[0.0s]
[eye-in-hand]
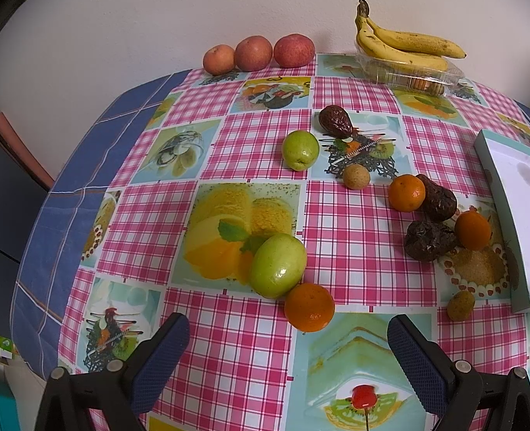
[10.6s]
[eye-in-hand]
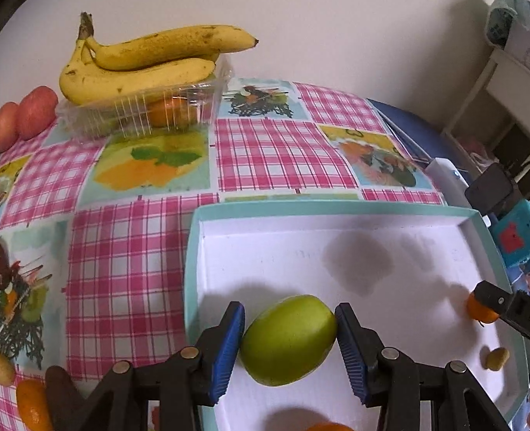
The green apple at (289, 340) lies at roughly 8.9 cm from the camera.
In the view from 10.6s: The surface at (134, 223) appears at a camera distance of 15.2 cm.
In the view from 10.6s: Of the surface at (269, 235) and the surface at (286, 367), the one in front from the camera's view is the surface at (286, 367).
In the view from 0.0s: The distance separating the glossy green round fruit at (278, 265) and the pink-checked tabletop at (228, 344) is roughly 7.8 cm.
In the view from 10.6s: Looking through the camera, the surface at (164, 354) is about 11.2 cm away.
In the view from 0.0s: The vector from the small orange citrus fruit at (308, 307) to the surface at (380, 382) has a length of 8.5 cm.
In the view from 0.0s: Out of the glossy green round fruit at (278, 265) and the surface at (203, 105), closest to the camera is the glossy green round fruit at (278, 265).
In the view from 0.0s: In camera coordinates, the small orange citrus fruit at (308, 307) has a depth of 14.9 cm.
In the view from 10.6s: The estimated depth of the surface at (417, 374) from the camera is 5.1 cm.
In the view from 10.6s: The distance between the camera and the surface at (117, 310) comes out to 12.0 cm.
